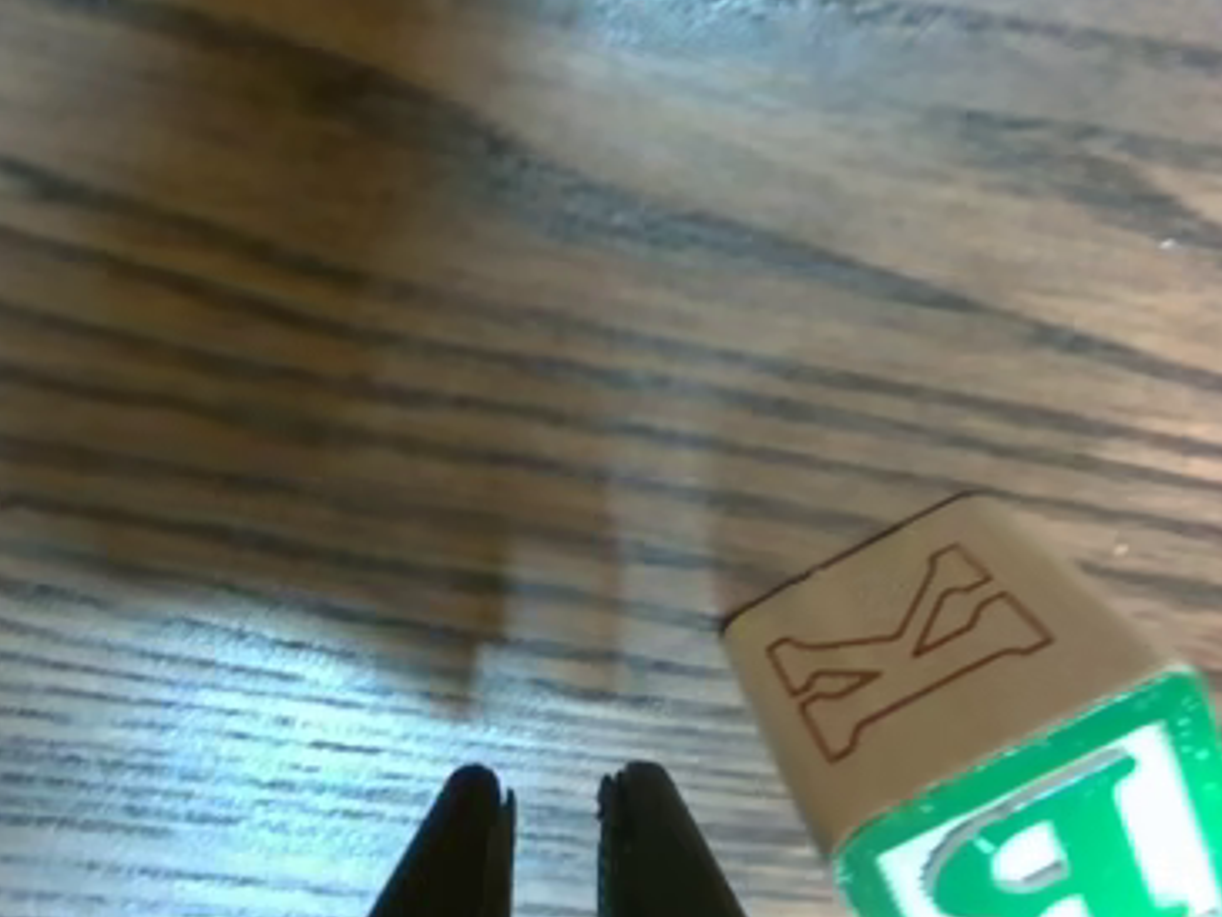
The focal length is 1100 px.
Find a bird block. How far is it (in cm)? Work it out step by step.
Location: (1002, 757)
Edges: (833, 853), (1193, 673)
Apparent span = sqrt((1193 - 833)**2 + (853 - 673)**2) = 402 px
Physical span ~ 2.8 cm
Distance from the camera = focal length * physical span / apparent span = 1100 * 2.8 / 402 = 7.7 cm
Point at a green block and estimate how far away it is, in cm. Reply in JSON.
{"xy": [1049, 885], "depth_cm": 8.2}
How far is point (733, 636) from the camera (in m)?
0.10
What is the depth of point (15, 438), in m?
0.09
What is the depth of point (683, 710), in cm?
10.9
